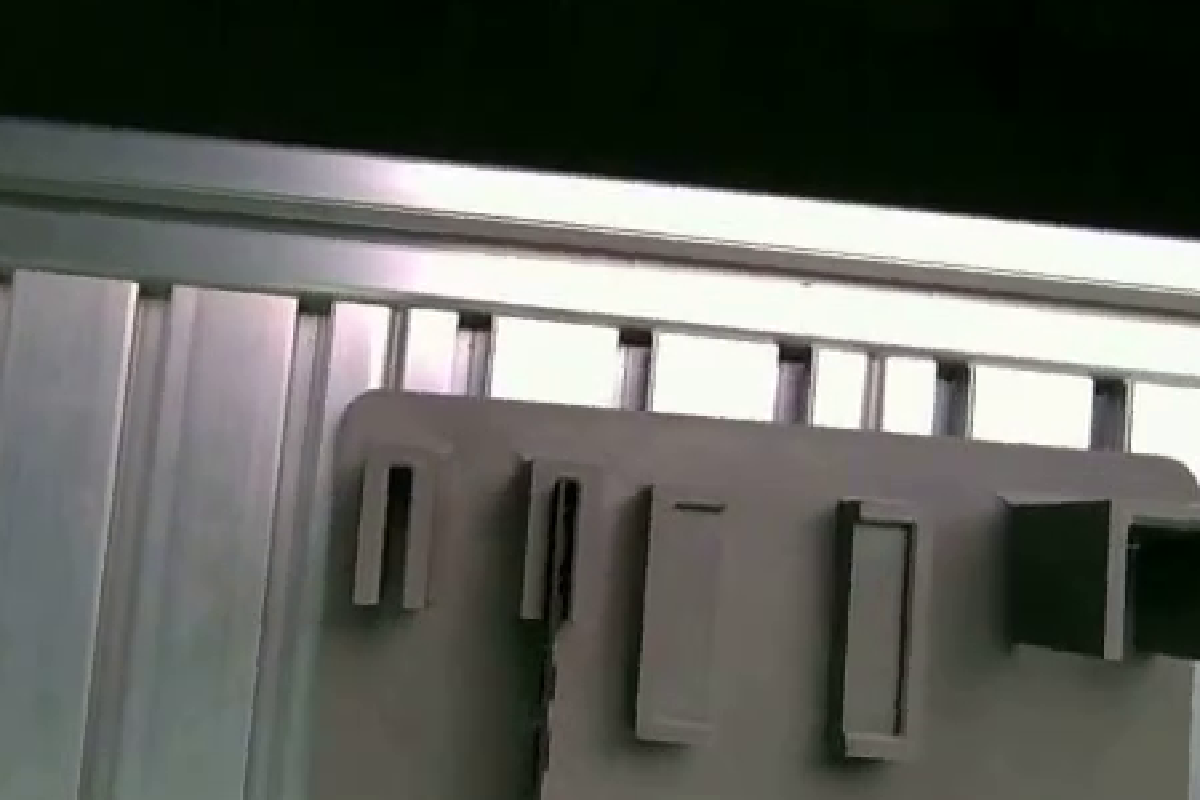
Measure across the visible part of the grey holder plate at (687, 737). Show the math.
Real size: about 20.8 cm
Edges: (314, 705), (1186, 780)
Size in the image = sqrt((1186 - 314)^2 + (780 - 705)^2) = 875 px
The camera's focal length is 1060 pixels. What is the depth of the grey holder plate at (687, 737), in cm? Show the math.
Depth = focal length * real size / size in the image = 1060 * 20.8 / 875 = 25.2 cm
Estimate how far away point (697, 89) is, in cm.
103.6
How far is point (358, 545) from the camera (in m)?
0.226
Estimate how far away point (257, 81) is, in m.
1.037
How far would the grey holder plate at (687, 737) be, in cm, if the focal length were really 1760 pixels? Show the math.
Depth = focal length * real size / size in the image = 1760 * 20.8 / 875 = 41.8 cm
